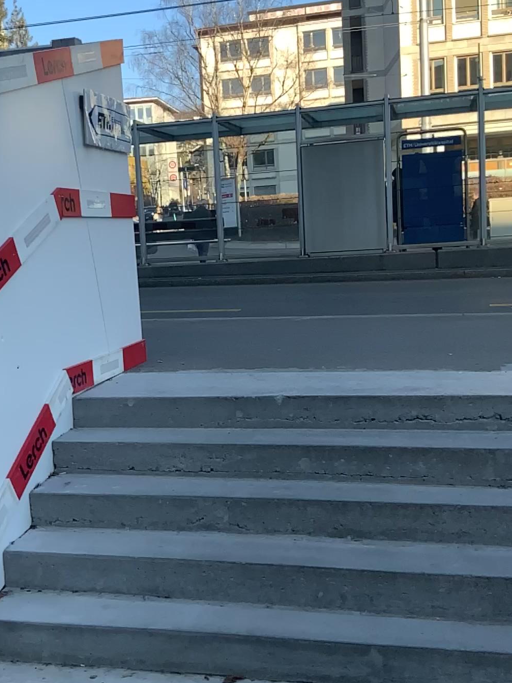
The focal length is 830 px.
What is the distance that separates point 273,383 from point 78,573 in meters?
1.40

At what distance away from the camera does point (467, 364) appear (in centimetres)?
435

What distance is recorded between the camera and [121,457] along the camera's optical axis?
3964mm

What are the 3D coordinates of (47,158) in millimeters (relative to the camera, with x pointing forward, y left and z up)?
(4294, 1099, 967)

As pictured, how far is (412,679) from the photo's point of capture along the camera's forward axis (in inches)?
116

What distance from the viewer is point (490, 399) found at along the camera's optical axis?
3959 mm

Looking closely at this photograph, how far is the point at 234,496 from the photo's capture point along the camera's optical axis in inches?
144

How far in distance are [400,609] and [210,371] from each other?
71.7 inches

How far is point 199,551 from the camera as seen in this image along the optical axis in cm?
347

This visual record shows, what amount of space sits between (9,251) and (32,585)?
4.91 ft

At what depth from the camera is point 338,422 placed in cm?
402

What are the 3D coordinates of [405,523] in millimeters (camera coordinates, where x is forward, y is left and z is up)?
(3488, -618, -755)

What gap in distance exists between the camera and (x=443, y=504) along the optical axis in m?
3.47

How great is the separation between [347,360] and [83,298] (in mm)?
1560

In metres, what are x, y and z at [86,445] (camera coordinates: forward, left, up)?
(4.02, 0.83, -0.51)

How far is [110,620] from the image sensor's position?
10.6ft

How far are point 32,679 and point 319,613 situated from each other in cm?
111
